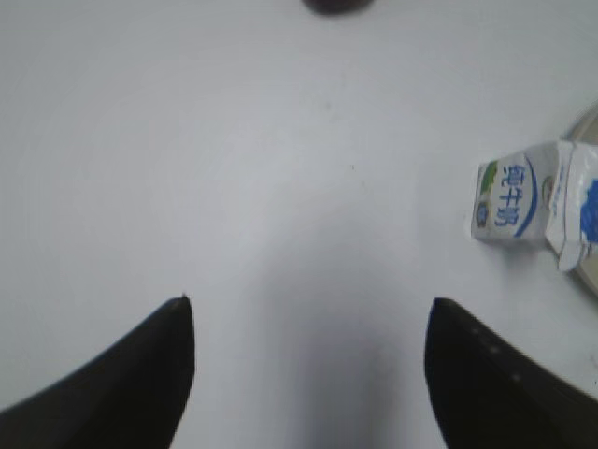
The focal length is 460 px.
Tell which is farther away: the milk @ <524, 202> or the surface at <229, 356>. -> the surface at <229, 356>
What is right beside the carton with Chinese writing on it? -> The carton is right beside a tan or greyish object with a curved edge, which is partly cut off by the right side of the photo.
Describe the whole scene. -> A mostly empty white surface is seen from above, with two blurry dark gripper fingers at the bottom. On the right is a small white and blue milk carton with Chinese writing, beside a tan or greyish object with a curved edge. Part of a dark object shows at the top edge.
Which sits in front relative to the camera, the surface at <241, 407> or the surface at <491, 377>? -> the surface at <491, 377>
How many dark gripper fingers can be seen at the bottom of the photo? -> Two
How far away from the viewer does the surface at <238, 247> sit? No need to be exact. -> 15in
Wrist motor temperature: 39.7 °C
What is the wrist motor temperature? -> 39.7 °C
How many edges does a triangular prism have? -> Nine
